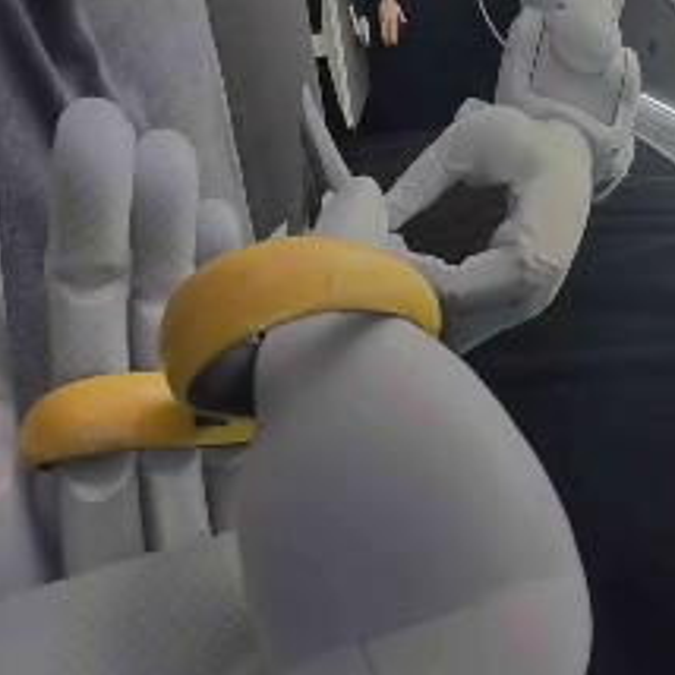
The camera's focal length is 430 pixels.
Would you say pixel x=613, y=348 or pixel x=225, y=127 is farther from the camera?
Pixel x=613, y=348.
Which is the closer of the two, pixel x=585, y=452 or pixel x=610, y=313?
Pixel x=585, y=452.
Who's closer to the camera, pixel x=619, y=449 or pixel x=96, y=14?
Pixel x=96, y=14.
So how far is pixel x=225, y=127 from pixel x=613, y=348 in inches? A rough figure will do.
~44 inches.
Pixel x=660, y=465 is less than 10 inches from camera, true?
No.
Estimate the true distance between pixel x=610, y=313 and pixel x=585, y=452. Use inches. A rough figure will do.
~17 inches.
